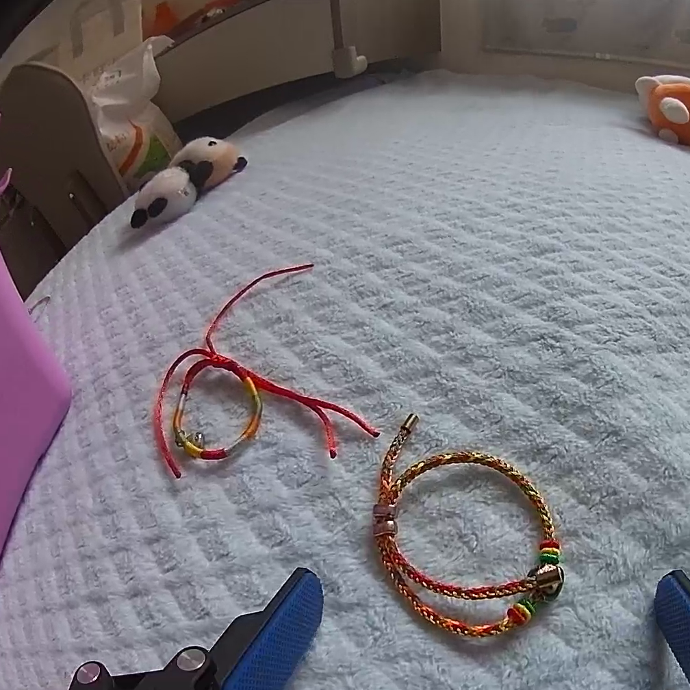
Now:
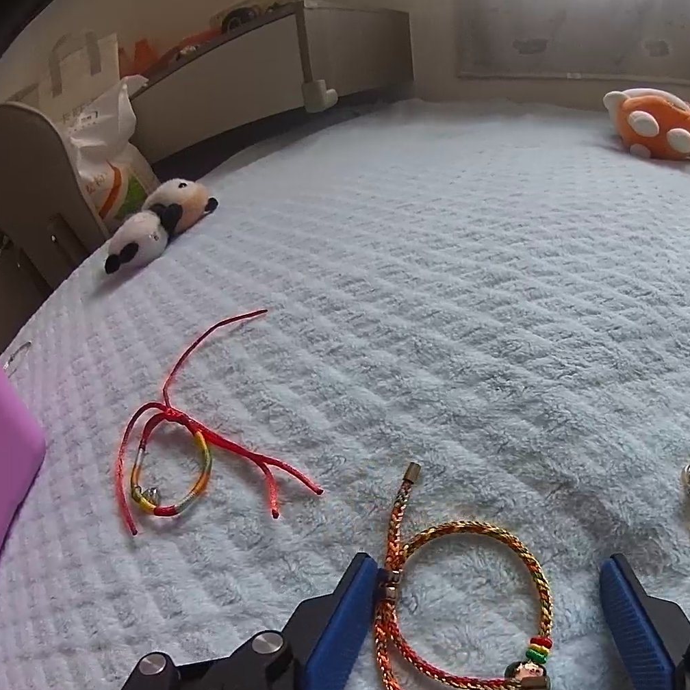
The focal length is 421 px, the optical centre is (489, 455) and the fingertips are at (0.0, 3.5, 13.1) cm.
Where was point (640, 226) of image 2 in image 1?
[671, 211]
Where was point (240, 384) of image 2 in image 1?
[290, 333]
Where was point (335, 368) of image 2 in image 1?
[388, 322]
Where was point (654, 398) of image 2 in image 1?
[687, 369]
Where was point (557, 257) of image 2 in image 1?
[596, 234]
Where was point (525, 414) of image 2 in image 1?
[575, 372]
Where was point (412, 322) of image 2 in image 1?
[462, 283]
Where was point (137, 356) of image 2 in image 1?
[173, 306]
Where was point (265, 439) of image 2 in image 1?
[319, 386]
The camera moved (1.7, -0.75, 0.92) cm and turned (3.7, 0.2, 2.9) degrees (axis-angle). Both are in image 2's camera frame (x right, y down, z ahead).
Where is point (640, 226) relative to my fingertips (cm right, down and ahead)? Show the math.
Same point in image 1: (671, 211)
Lens distortion: too large to triangulate
Depth by eye ≈ 24.3 cm
Right of the camera ≈ 10.3 cm
Down from the camera ≈ -15.6 cm
Offset = (right, down, depth) - fingertips = (10.3, -15.6, 24.3) - (0.0, 3.5, 13.1) = (10.3, -19.1, 11.2) cm
Is that point where the fingertips would close? no
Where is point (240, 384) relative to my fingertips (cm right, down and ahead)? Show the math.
Same point in image 1: (290, 333)
Lens distortion: too large to triangulate
Depth by eye ≈ 15.8 cm
Right of the camera ≈ -10.8 cm
Down from the camera ≈ -3.1 cm
Offset = (right, down, depth) - fingertips = (-10.8, -3.1, 15.8) - (0.0, 3.5, 13.1) = (-10.8, -6.6, 2.7) cm
Is that point where the fingertips would close? no
